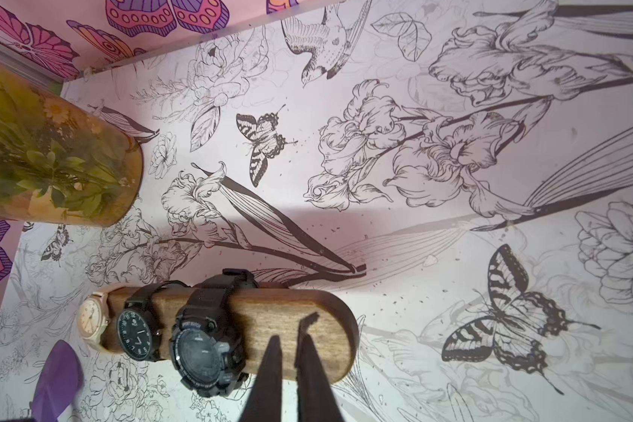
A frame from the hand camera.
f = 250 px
the beige watch near (x=90, y=316) offset left or right:
17.3 centimeters to the left
end effector lateral offset to the black analog watch near (x=137, y=334):
11.9 centimeters to the left
the black sport watch near (x=203, y=347) separation from fingertips:
9.2 centimeters
the black analog watch near (x=137, y=334) camera range:
19.9 centimeters
depth at the beige watch near (x=90, y=316):
22.0 centimeters
